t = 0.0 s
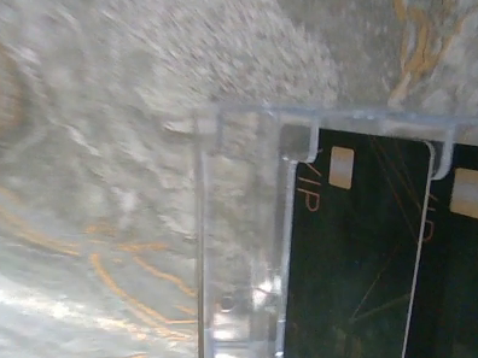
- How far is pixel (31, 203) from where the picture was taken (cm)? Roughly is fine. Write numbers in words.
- eighteen centimetres
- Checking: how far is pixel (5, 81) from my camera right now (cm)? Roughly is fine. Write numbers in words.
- seventeen centimetres
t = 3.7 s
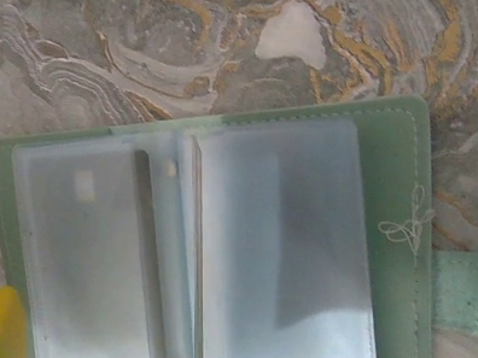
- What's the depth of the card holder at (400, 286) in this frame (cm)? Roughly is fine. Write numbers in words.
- thirteen centimetres
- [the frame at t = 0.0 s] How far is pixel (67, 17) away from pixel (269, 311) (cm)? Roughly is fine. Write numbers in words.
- fourteen centimetres
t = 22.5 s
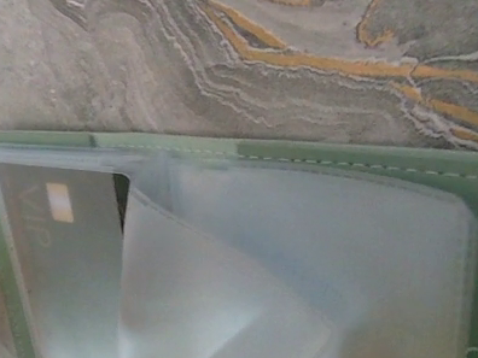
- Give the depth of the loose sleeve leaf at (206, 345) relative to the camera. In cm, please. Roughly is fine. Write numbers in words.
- eleven centimetres
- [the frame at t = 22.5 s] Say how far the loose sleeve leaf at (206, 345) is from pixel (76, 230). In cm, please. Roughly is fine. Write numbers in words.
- five centimetres
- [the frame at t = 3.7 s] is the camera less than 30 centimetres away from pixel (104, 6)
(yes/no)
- yes
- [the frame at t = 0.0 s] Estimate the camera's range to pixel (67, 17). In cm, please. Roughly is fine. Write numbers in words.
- seventeen centimetres
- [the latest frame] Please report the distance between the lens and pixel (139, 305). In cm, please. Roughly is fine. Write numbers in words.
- twelve centimetres
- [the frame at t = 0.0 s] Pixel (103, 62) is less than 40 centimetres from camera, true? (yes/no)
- yes
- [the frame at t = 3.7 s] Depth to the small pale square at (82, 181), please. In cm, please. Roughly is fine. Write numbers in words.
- seventeen centimetres
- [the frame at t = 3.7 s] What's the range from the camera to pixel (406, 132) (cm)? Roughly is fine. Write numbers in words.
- thirteen centimetres
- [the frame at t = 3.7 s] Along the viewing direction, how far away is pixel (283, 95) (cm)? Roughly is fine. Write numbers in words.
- fifteen centimetres
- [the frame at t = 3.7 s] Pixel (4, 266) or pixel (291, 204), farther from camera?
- pixel (4, 266)
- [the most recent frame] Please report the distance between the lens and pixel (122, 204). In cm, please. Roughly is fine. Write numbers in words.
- eleven centimetres
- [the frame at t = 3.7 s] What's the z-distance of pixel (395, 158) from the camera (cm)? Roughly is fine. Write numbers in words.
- thirteen centimetres
